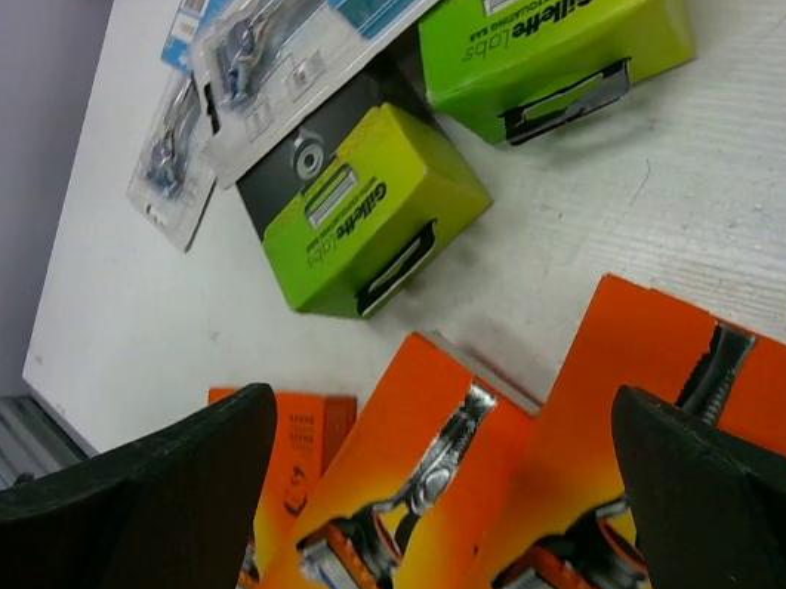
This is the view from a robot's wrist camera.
Looking down the gripper's axis, the fingertips are behind the black-and-lime Gillette box @ <366, 191> by 12.9 centimeters.
The off-center distance of the black-and-lime Gillette box @ <366, 191> from the gripper centerline is 3.2 centimeters left.
